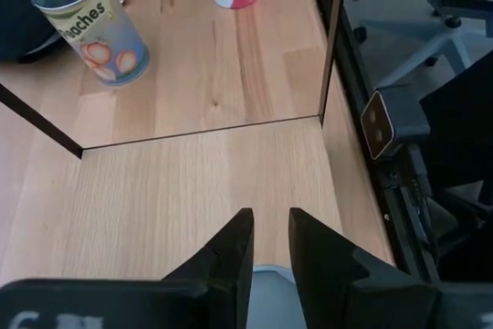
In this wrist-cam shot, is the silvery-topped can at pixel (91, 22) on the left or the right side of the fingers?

Left

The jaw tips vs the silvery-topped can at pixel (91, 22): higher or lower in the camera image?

Lower

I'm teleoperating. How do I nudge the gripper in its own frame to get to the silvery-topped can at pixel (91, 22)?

Left: 14.6 centimetres, then up: 8.8 centimetres, then forward: 19.6 centimetres

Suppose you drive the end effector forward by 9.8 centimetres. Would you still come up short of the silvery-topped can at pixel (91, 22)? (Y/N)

Y

